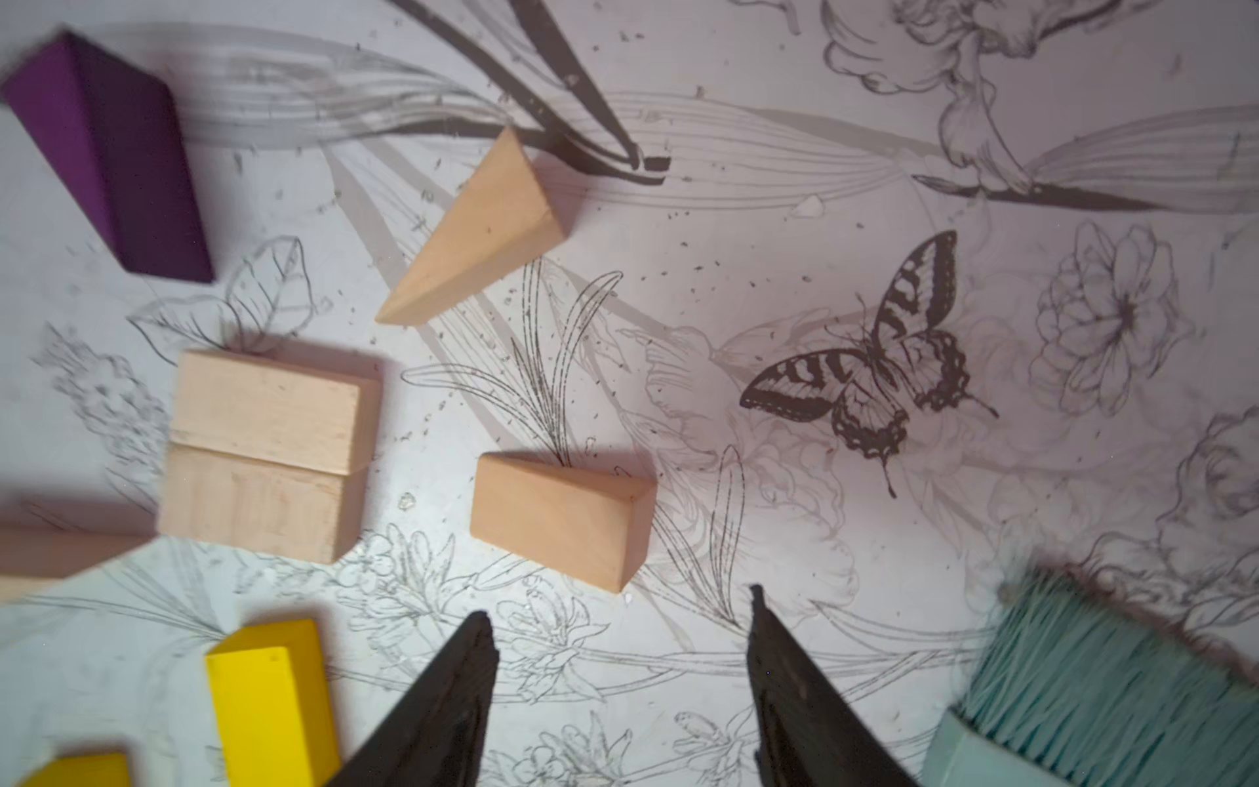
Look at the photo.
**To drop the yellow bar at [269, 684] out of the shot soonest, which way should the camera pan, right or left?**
right

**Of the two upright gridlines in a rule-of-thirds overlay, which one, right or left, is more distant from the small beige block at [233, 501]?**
right

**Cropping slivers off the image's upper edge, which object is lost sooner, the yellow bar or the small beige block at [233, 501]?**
the small beige block

